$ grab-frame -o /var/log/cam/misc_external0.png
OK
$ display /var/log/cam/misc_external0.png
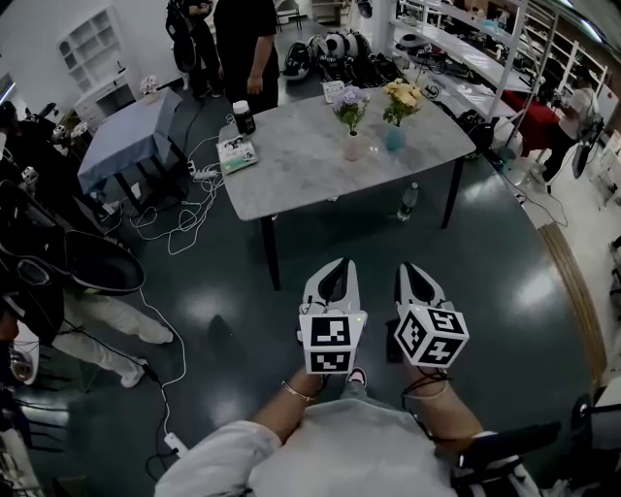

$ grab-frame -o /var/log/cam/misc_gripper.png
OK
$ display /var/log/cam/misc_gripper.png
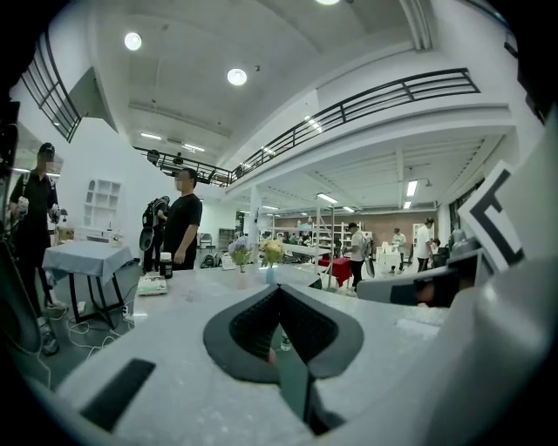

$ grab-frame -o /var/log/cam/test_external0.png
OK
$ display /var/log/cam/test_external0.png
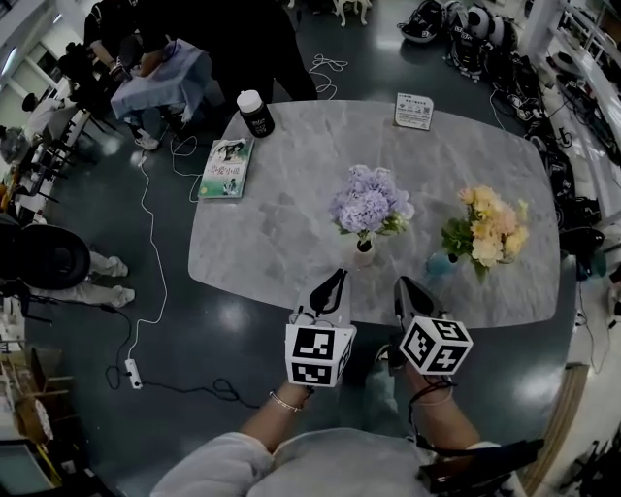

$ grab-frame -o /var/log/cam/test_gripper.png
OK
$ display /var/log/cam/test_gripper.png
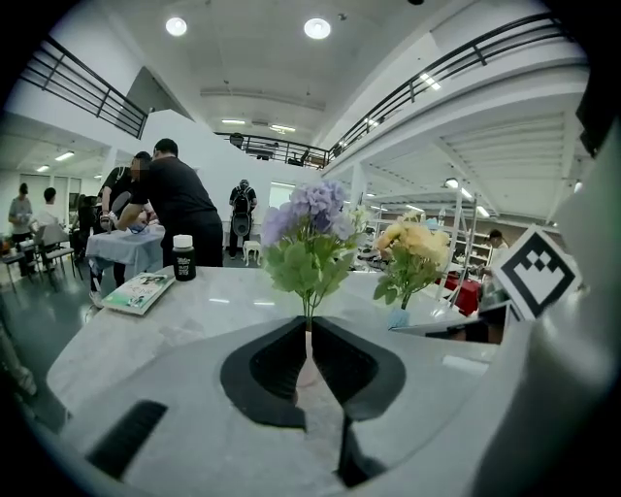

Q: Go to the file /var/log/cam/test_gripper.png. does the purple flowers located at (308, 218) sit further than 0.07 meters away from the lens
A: yes
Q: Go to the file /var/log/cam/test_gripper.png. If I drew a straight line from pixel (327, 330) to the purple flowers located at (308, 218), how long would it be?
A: 0.1 meters
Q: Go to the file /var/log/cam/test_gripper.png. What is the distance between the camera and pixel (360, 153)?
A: 2.7 meters
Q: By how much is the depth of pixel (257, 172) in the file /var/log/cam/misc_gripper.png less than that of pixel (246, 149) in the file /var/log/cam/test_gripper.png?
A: 0.5 meters
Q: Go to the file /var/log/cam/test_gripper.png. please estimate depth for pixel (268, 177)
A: 3.5 meters
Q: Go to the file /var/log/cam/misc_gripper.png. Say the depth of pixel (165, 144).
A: 4.2 meters
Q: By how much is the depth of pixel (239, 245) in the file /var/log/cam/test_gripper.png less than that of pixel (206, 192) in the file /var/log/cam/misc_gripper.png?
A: 2.0 meters
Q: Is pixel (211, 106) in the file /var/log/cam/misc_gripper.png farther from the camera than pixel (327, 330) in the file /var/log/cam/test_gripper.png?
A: yes
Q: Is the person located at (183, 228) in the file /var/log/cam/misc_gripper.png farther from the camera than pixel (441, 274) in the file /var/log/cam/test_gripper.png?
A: yes
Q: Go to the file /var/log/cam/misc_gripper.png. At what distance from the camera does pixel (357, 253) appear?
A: 2.4 meters
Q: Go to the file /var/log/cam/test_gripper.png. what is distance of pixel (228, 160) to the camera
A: 2.9 meters
